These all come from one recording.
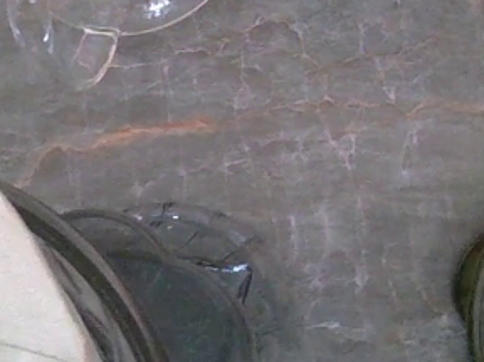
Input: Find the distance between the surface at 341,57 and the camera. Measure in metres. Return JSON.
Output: {"value_m": 0.27}
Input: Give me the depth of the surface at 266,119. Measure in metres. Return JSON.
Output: {"value_m": 0.28}
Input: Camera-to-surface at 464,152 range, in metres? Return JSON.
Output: {"value_m": 0.26}
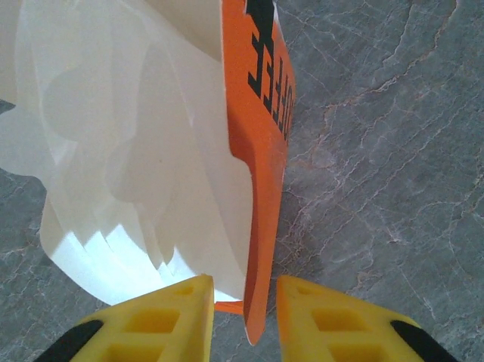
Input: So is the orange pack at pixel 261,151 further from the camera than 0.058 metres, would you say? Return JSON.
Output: {"value": true}
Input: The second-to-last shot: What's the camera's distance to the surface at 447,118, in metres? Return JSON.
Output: {"value_m": 0.26}
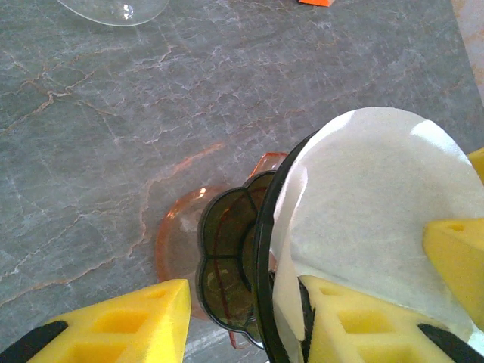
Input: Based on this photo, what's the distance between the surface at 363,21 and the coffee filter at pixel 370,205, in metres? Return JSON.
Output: {"value_m": 0.39}
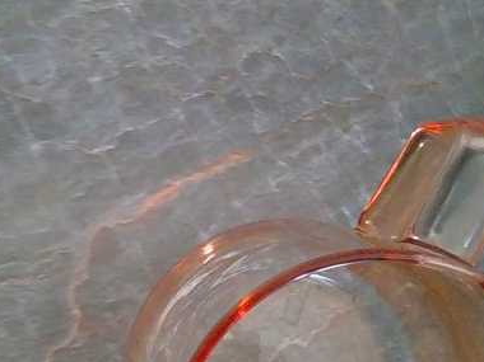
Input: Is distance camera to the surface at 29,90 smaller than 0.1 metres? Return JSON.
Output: {"value": false}
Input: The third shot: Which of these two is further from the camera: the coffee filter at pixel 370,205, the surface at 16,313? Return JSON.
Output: {"value": "surface at 16,313"}
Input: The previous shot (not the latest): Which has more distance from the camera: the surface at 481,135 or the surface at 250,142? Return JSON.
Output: {"value": "surface at 481,135"}
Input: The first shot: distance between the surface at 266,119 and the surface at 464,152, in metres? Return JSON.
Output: {"value_m": 0.08}
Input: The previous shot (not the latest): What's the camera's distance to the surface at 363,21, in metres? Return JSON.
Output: {"value_m": 0.41}
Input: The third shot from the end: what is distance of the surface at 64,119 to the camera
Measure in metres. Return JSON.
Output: {"value_m": 0.19}
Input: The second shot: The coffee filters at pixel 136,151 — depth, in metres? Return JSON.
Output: {"value_m": 0.18}
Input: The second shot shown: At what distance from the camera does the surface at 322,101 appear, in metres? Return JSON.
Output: {"value_m": 0.18}
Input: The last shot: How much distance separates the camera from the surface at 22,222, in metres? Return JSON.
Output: {"value_m": 0.19}
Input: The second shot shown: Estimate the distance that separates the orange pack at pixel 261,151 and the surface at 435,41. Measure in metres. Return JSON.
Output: {"value_m": 0.16}
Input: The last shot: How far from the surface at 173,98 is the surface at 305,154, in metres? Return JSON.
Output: {"value_m": 0.06}
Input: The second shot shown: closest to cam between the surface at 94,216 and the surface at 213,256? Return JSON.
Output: {"value": "surface at 213,256"}
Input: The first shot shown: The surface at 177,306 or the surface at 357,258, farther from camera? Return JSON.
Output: {"value": "surface at 357,258"}
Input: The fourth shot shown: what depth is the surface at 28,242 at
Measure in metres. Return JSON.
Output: {"value_m": 0.19}
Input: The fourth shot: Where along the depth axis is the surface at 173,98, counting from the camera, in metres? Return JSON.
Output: {"value_m": 0.22}
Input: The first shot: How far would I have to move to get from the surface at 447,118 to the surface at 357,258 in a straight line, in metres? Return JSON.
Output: {"value_m": 0.07}
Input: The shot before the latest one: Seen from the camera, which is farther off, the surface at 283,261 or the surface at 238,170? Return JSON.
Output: {"value": "surface at 238,170"}
